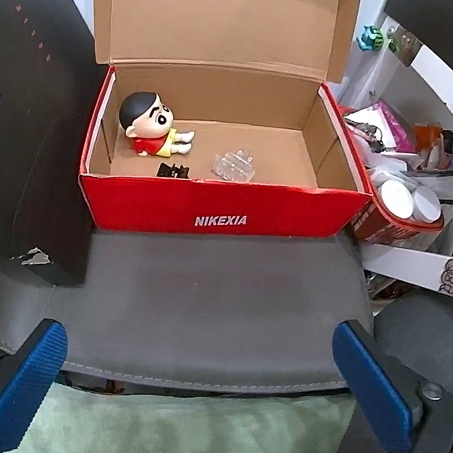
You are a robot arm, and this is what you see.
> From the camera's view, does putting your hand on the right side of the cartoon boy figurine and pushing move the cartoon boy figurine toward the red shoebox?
no
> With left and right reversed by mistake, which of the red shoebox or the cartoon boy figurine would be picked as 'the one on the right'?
the cartoon boy figurine
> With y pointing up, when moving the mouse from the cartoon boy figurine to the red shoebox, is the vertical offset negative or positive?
negative
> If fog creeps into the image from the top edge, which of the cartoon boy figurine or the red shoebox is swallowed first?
the cartoon boy figurine
